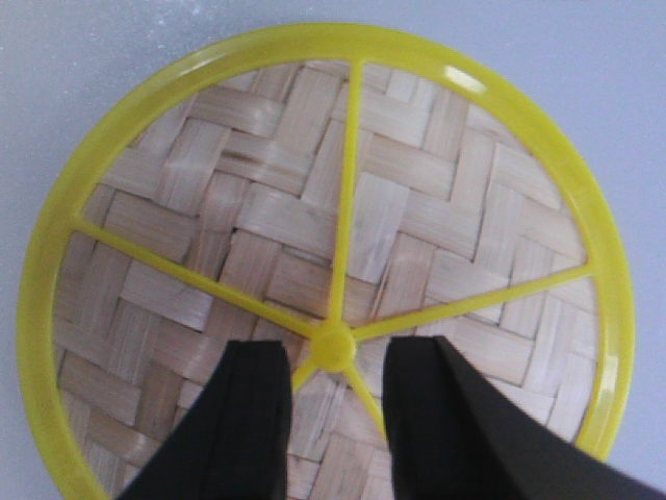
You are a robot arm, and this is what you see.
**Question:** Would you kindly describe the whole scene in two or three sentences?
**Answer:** A round object with a woven surface, a bright rim and spokes meeting at a hub lies on a plain, pale surface. Two dark gripper fingers reach in from the bottom of the view, on either side of the lower spokes.

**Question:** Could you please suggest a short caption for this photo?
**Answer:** Round woven disc with spoked rim

**Question:** What's the straight distance from pixel column 553, row 361 over to pixel column 355, row 248 in centimetres? Roughly is fine.
**Answer:** 8

**Question:** What's the z-distance of the flat woven lid at column 260, row 209 from the camera in centimetres? Roughly is fine.
**Answer:** 17

**Question:** how far is it the flat woven lid at column 260, row 209 to pixel column 411, row 427
Report lengths in centimetres. Roughly is fine.
**Answer:** 10

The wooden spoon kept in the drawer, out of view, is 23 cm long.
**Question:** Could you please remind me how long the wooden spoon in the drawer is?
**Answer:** 23 cm

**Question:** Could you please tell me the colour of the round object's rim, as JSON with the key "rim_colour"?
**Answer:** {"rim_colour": "yellow"}

**Question:** Depth reading at pixel column 272, row 348 in centimetres? Roughly is fine.
**Answer:** 11

